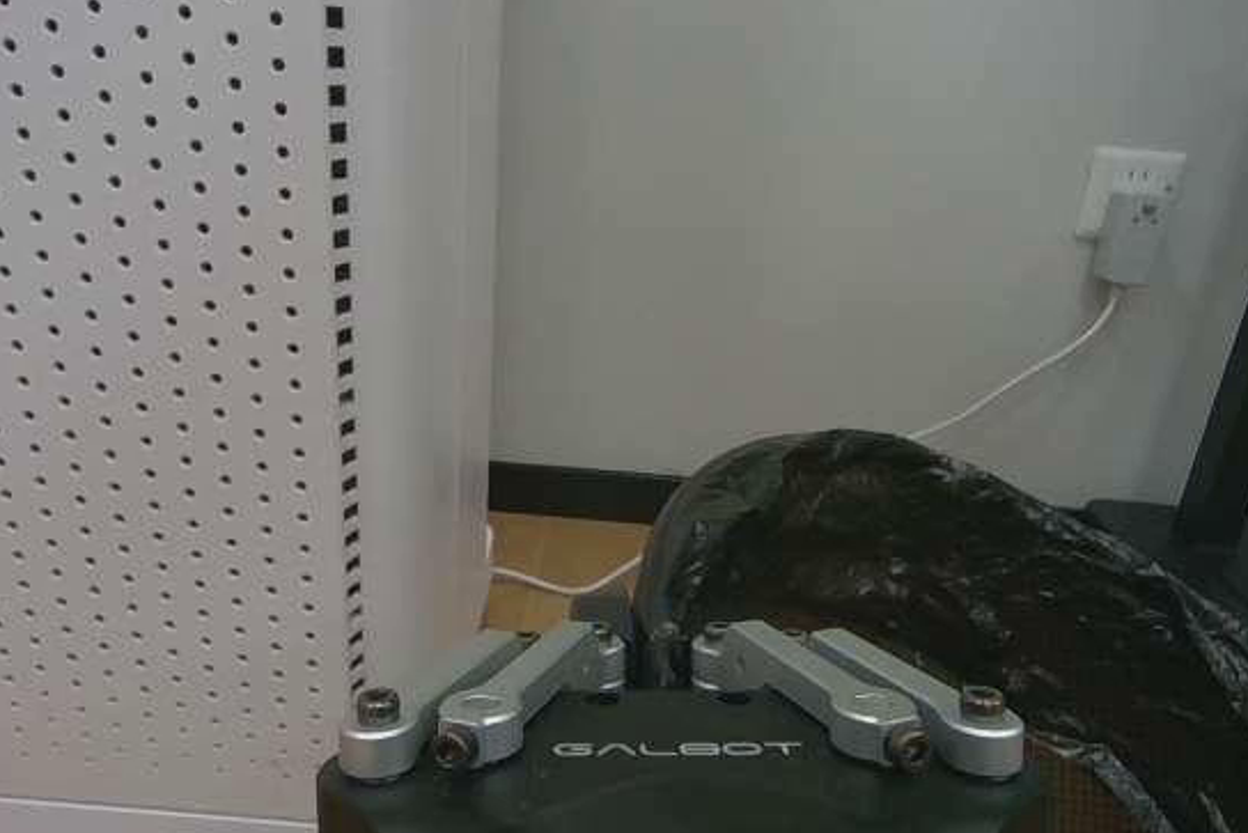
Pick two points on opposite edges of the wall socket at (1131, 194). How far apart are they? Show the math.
Actual size ≈ 8.2 cm
Edge pixels: (1085, 191), (1176, 198)
Size in pixels = √((1176 - 1085)² + (198 - 191)²) = 91 px
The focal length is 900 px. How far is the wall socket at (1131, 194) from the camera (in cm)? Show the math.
Distance from the camera = focal length × actual size / size in pixels = 900 × 8.2 / 91 = 81.1 cm
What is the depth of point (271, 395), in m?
0.377
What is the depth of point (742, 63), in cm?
81.5
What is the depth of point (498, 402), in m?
0.951
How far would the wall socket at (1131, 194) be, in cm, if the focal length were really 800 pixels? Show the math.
Distance from the camera = focal length × actual size / size in pixels = 800 × 8.2 / 91 = 72.1 cm
